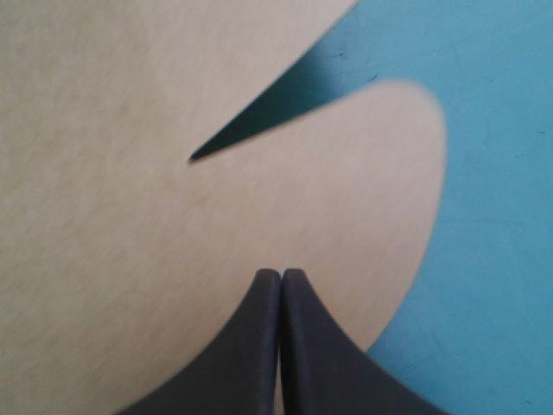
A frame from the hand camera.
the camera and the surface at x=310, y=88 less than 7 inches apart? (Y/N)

N

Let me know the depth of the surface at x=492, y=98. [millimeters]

approx. 221 millimeters

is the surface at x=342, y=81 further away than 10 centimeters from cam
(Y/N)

Y

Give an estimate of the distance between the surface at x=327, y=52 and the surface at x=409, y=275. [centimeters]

approx. 12.6 centimeters

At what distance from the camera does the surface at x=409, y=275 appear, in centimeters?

approx. 19.8 centimeters

